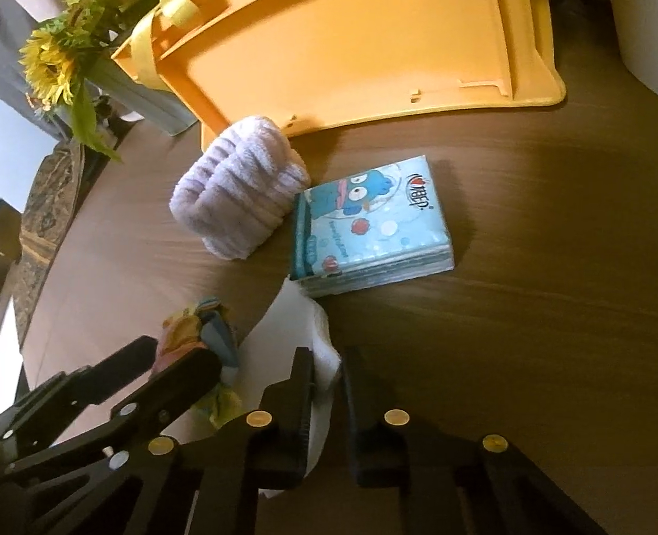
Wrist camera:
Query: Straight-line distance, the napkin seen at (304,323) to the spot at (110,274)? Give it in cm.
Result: About 26.0 centimetres
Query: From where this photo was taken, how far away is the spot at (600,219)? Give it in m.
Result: About 0.110 metres
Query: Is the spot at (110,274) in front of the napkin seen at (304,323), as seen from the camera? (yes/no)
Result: No
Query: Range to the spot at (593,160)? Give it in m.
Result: About 0.122 metres
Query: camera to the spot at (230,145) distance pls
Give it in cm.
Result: About 17.7 centimetres
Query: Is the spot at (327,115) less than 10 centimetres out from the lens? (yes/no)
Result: No
